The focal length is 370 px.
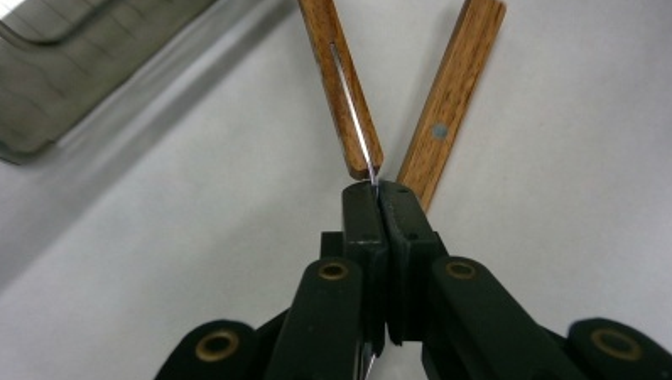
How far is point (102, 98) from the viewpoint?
131 millimetres

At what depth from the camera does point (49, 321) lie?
0.116 m

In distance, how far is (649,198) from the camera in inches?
5.40

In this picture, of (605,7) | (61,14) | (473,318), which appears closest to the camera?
(473,318)

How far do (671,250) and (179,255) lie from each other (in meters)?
0.177

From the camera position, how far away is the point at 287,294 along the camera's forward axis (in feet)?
0.399

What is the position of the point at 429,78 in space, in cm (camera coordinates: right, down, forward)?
(3.7, -4.4, 14.4)

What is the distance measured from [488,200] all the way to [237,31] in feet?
0.383

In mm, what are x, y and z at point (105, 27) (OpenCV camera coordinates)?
(-70, -49, 112)

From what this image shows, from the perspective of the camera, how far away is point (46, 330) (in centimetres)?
11.5

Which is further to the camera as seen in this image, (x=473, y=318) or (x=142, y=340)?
(x=142, y=340)

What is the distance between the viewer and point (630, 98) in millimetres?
147

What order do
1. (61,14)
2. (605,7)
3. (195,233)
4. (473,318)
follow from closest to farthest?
1. (473,318)
2. (61,14)
3. (195,233)
4. (605,7)

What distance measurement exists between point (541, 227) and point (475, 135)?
0.135 ft

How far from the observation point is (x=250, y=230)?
0.126m

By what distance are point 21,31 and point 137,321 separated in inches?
3.42

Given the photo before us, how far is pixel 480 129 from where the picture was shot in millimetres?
140

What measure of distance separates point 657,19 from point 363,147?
0.162 metres

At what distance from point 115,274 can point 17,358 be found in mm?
35

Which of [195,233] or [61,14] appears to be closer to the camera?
[61,14]

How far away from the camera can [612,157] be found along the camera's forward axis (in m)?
0.140

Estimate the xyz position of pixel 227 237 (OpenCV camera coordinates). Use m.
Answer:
(-0.037, 0.016, 0.125)
